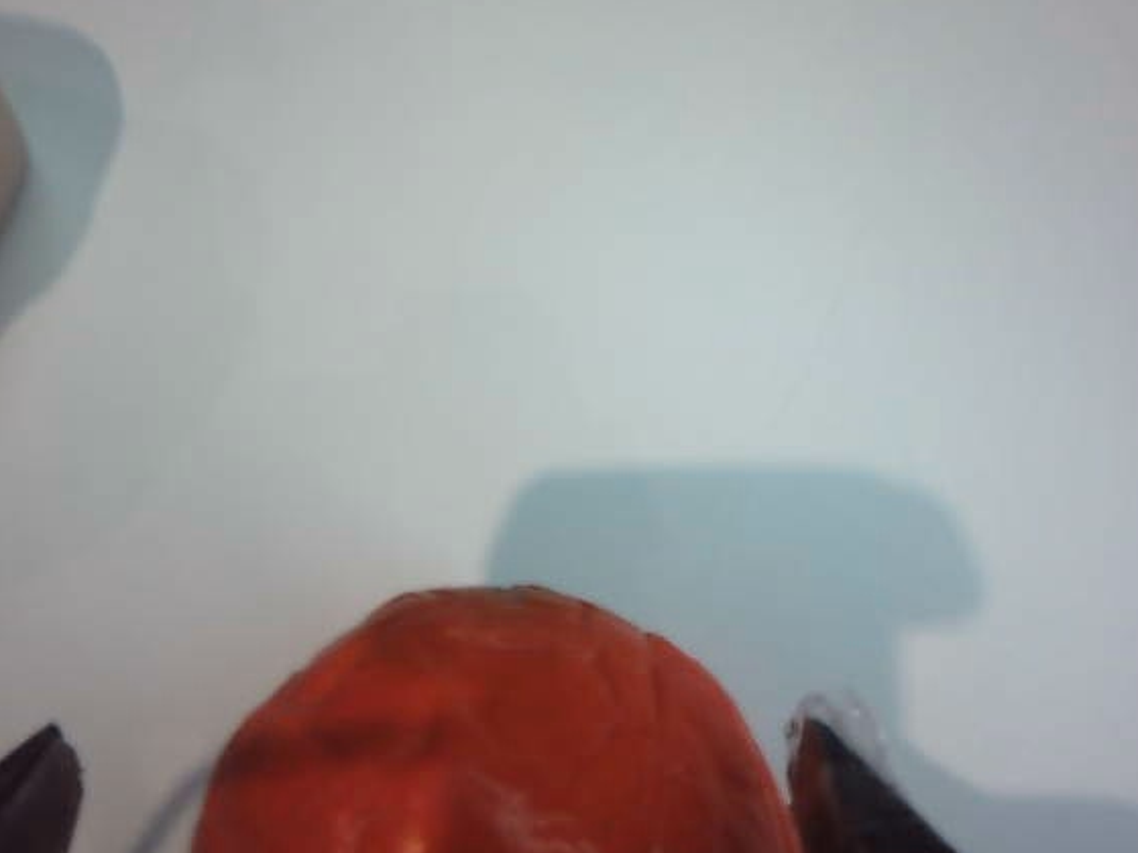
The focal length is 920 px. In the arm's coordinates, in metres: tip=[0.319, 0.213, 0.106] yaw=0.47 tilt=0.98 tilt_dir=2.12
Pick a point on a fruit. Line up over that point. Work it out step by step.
Fruit: pixel (499, 735)
Going straight down, the gripper lands at: (442, 738)
Offset right in the image ≈ 0.006 m
Offset up in the image ≈ 0.000 m
Image right, in the arm's axes = (cos(yaw), sin(yaw)) = (cos(0.47), sin(0.47)) = (0.892, 0.453)
Image up, in the arm's axes = (-sin(yaw), cos(yaw)) = (-0.453, 0.892)
Move = offset right × image right + offset up × image up = 0.006 × (0.892, 0.453) + 0.000 × (-0.453, 0.892) = (0.005, 0.003) m
Goal = tip + move = (0.319, 0.213) + (0.005, 0.003) = (0.324, 0.216) m
Length of the move = √(0.005² + 0.003²) = 0.006 m
Already lined up (within 0.02 m)? 0.006 < 0.02, so yes
